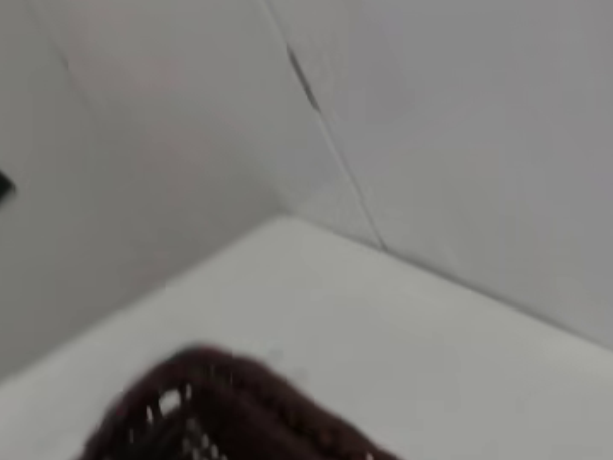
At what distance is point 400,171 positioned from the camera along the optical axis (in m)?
0.643

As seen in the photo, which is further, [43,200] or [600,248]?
[43,200]

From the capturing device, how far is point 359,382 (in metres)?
0.632

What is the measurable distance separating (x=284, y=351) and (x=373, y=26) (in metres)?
0.249

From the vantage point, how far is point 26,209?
112.9 cm

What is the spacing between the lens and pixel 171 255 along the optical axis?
3.977 feet

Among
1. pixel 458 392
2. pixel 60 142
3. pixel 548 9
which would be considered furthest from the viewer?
pixel 60 142

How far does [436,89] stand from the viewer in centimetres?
53.9

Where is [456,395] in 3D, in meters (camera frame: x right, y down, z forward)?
(0.084, 0.093, 0.570)

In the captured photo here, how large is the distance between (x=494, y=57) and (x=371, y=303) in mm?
281

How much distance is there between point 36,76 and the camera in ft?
3.667

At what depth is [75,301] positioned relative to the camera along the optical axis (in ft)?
3.829

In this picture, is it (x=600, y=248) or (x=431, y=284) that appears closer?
(x=600, y=248)

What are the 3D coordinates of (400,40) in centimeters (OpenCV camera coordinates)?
(4.9, -9.9, 54.4)

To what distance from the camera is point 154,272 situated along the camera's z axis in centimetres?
120.6

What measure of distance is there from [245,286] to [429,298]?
0.205 m

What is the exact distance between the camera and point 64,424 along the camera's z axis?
2.545 ft

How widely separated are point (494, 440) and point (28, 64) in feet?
2.480

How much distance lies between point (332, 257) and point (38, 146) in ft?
1.467

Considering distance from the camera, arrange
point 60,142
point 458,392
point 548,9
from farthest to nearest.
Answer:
1. point 60,142
2. point 458,392
3. point 548,9

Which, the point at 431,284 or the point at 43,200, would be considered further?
the point at 43,200

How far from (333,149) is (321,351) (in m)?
0.140

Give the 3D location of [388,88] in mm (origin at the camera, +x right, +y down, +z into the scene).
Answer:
(47, -80, 589)
